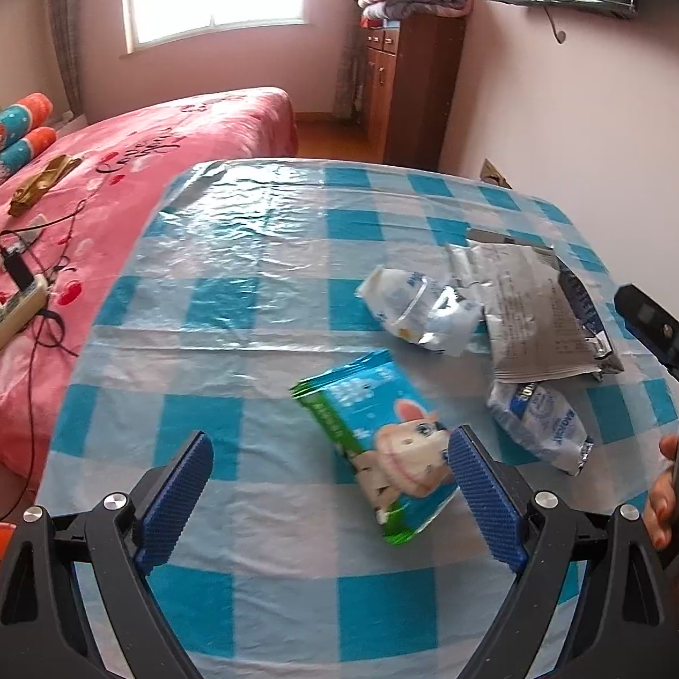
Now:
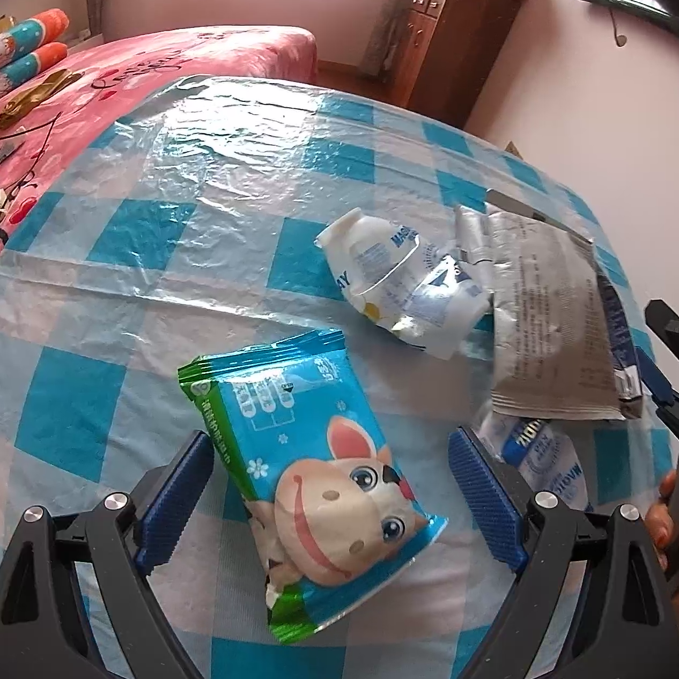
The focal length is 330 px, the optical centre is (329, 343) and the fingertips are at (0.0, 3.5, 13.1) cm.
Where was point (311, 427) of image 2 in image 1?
[386, 407]
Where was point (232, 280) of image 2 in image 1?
[305, 329]
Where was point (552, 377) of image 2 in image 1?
[535, 352]
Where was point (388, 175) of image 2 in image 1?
[392, 231]
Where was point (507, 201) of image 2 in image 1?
[483, 234]
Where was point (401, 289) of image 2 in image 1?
[420, 315]
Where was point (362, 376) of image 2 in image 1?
[407, 377]
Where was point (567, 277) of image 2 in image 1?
[533, 281]
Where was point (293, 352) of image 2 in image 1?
[361, 367]
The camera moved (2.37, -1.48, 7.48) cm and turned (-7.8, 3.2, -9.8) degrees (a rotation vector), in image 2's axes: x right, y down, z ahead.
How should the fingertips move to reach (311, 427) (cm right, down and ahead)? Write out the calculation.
Same point in image 1: (386, 407)
Lens distortion: small
Without the rotation = (386, 407) rotated by (7.8, -3.2, 9.8) degrees = (359, 368)
Disparity in y = 368 - 427 = -59 px
Pixels from centre = 368 - 343 = 25 px
Depth = (focal length × move down - pixels from centre × move ahead) / disparity = (330 × (-1.48) - 25 × 7.48) / (-59) = (-488.4 - 187) / (-59) = -675.4 / (-59) = 11.4 cm
Right of the camera = (x - centre x) × depth / focal length = (311 - 329) × 11.4 / 330 = -0.6 cm
Down from the camera = (y - centre y) × depth / focal length = (427 - 343) × 11.4 / 330 = 2.9 cm
Offset = (right, down, depth) - fingertips = (-0.6, 2.9, 11.4) - (0.0, 3.5, 13.1) = (-0.6, -0.6, -1.7) cm
Between the fingers? yes
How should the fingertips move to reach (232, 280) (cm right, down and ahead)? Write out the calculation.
Same point in image 1: (305, 329)
Lens distortion: small
Without the rotation = (305, 329) rotated by (7.8, -3.2, 9.8) degrees = (293, 278)
Disparity in x = 293 - 232 = 61 px
Pixels from centre = 293 - 329 = -36 px
Depth = (focal length × move right - pixels from centre × move ahead) / disparity = (330 × 2.37 - (-36) × 7.48) / 61 = (782.1 - (-269.28)) / 61 = 1051.38 / 61 = 17.2 cm
Right of the camera ≈ -5.3 cm
Down from the camera ≈ -3.5 cm
Offset = (right, down, depth) - fingertips = (-5.3, -3.5, 17.2) - (0.0, 3.5, 13.1) = (-5.3, -7.0, 4.1) cm
Between the fingers? no
